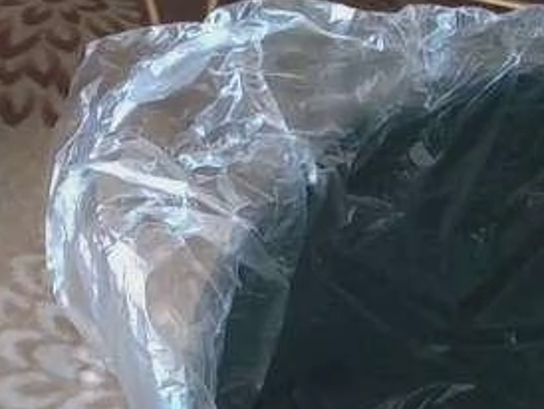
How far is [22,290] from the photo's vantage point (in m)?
0.721

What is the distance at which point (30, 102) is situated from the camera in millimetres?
929

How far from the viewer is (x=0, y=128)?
883mm

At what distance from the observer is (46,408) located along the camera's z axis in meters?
0.637

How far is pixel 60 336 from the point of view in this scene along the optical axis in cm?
69.0

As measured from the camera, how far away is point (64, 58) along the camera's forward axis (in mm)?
1001

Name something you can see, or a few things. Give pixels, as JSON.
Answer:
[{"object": "trash bin", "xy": [455, 304]}]
